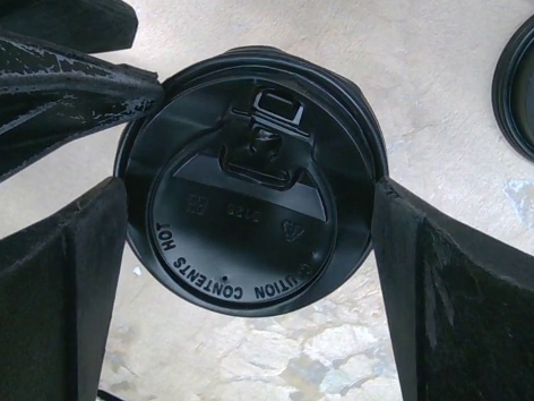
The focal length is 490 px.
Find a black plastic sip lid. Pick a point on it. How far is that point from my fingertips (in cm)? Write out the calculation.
Where the fingertips would meet: at (249, 187), depth ≈ 15.0 cm
Black plastic sip lid: at (250, 165), depth ≈ 14.7 cm
Ahead = object depth − fingertip depth = 14.7 − 15.0 = -0.3 cm
Right of the fingertips ≈ 0.0 cm
Down from the fingertips ≈ -0.7 cm
Total distance = √(ahead² + right² + down²) = √((-0.3)² + 0.0² + (-0.7)²) = 0.8 cm
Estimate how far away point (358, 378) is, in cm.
30.4
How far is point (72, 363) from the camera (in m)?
0.102
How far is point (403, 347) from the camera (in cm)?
11.7
